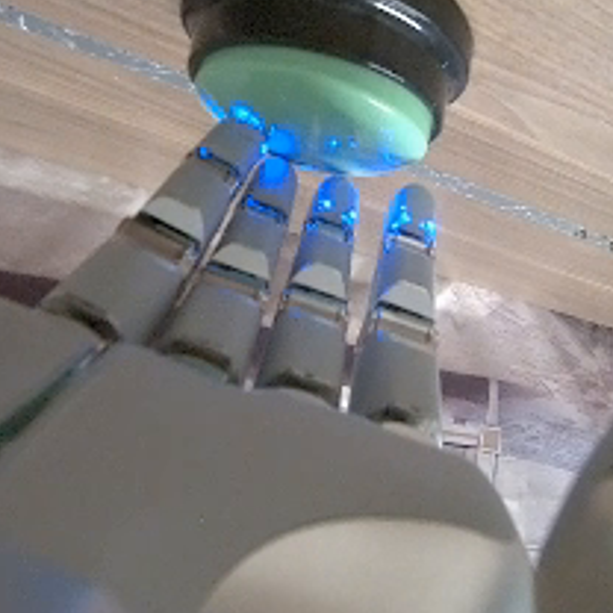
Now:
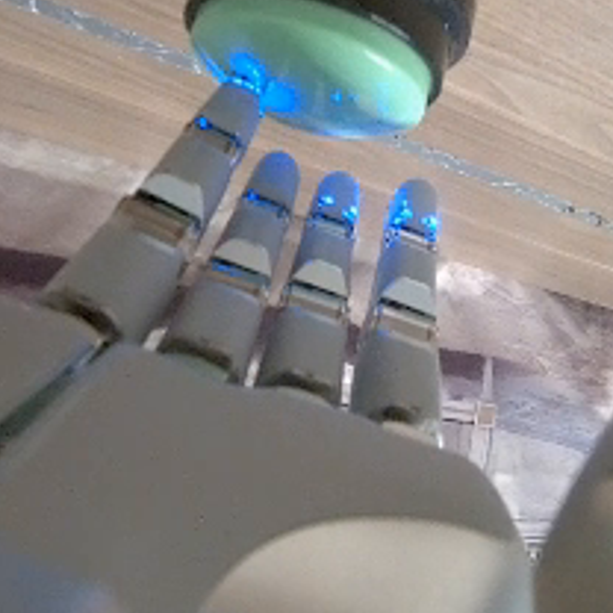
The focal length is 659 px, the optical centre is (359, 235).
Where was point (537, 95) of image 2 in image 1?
[554, 120]
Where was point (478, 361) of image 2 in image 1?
[483, 383]
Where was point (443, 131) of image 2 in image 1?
[451, 154]
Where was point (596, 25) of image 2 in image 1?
out of view
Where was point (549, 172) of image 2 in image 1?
[562, 197]
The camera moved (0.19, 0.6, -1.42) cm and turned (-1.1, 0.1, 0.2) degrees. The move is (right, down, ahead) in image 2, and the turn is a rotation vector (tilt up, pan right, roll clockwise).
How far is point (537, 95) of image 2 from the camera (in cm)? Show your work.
Same point in image 1: (554, 120)
Lens distortion: small, but non-square pixels can throw off triangulation
Estimated depth ≈ 24.6 cm
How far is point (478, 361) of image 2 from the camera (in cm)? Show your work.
Same point in image 1: (483, 383)
Lens distortion: small, but non-square pixels can throw off triangulation
Estimated depth ≈ 72.0 cm
